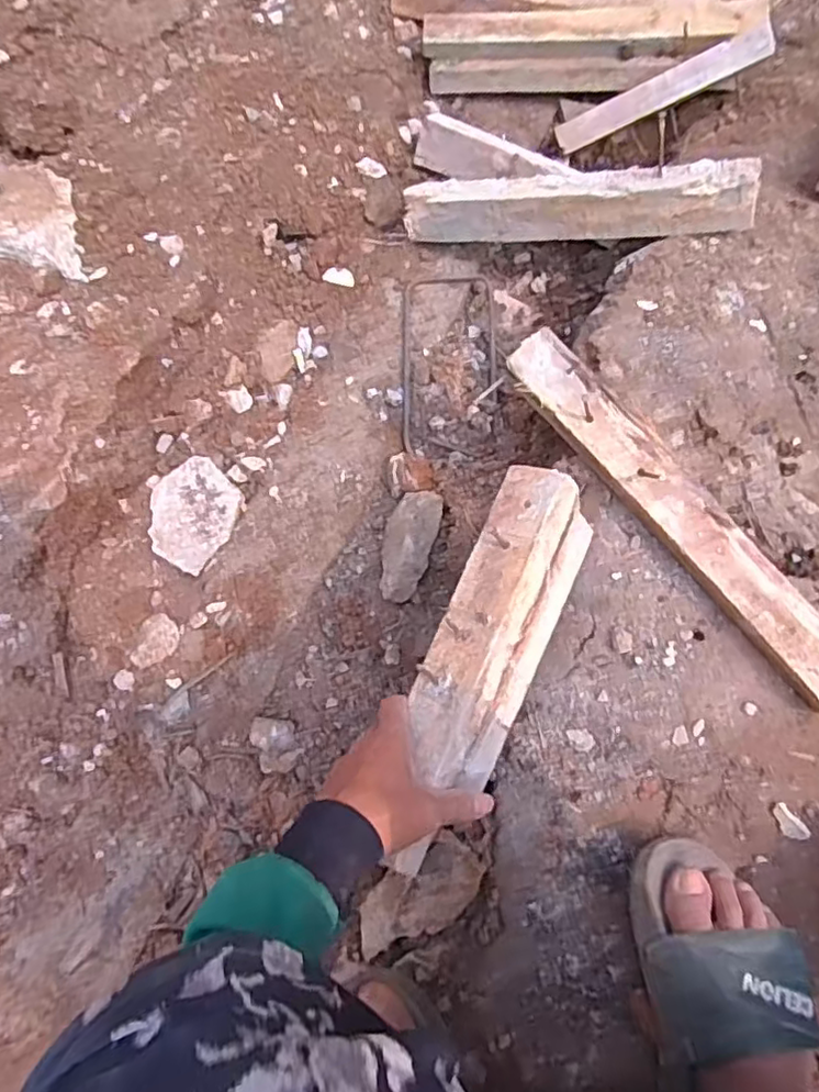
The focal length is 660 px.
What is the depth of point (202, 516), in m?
0.774
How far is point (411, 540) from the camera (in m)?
0.710
